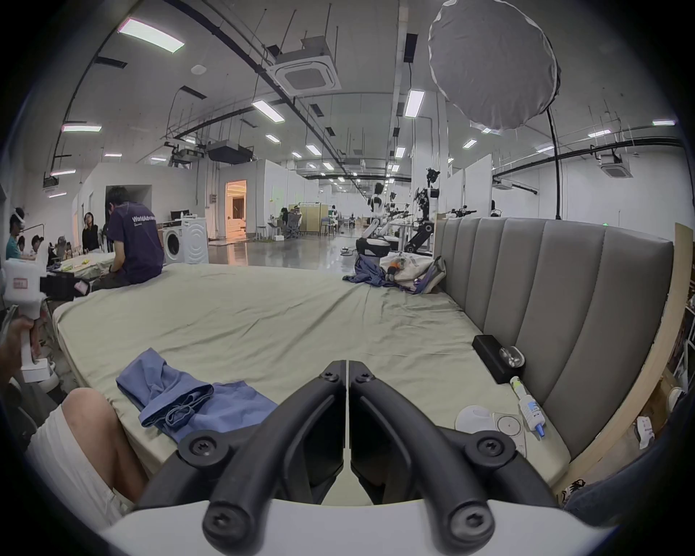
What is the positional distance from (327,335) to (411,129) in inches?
287.12

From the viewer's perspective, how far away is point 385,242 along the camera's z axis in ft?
13.966

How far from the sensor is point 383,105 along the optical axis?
5.128 meters

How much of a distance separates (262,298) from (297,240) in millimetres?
6142

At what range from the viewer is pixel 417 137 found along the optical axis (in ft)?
16.777

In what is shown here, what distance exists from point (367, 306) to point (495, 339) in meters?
0.434

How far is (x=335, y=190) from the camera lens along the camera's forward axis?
748.7cm

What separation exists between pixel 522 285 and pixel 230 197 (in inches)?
342.01

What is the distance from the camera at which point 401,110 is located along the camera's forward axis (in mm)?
4960

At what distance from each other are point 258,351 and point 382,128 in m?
8.339

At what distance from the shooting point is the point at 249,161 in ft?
20.965

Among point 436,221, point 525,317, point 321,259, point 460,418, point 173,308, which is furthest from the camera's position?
point 321,259

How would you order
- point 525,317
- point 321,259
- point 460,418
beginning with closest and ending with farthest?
point 460,418
point 525,317
point 321,259

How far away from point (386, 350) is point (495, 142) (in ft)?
29.905

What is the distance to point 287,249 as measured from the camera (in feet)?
16.715

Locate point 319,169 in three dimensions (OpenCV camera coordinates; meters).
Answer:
(-1.083, -4.313, 7.372)

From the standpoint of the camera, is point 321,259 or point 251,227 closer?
point 321,259

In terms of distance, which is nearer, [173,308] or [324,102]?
[173,308]

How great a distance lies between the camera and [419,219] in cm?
269.0

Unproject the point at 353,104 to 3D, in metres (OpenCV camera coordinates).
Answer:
(0.209, -5.839, 5.306)

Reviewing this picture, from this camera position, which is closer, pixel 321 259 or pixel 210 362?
pixel 210 362

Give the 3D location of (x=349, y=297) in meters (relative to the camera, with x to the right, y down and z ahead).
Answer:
(0.010, 0.073, 0.814)

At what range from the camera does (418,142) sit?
5.152 meters
